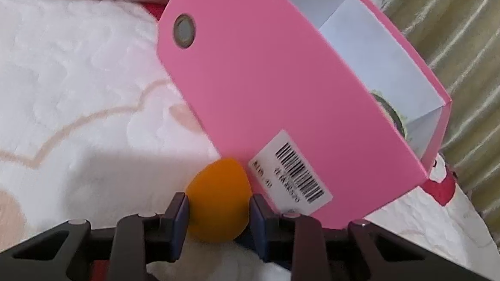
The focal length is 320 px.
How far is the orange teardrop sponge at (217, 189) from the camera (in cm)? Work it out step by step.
True span ≈ 4.1 cm
Edges: (216, 161), (221, 241)
Span in the image = sqrt((221 - 216)^2 + (241 - 161)^2) = 80 px
Distance from the camera = focal length * true span / span in the image = 320 * 4.1 / 80 = 16.4 cm
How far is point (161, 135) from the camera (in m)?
0.215
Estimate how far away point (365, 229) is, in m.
0.087
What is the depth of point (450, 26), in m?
0.637
